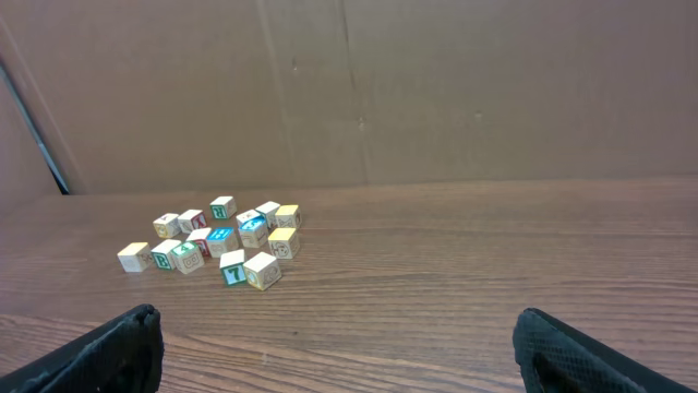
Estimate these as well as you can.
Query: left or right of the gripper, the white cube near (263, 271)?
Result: Left
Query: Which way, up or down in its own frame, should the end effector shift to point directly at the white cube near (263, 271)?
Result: Down
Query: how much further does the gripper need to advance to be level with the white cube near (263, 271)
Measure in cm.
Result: 26.5 cm
